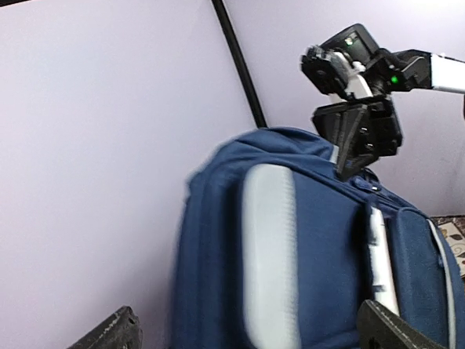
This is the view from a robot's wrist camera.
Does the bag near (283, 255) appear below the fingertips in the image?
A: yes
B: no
B
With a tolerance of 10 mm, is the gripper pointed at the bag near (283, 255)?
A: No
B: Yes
A
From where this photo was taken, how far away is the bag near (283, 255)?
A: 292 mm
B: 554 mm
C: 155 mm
C
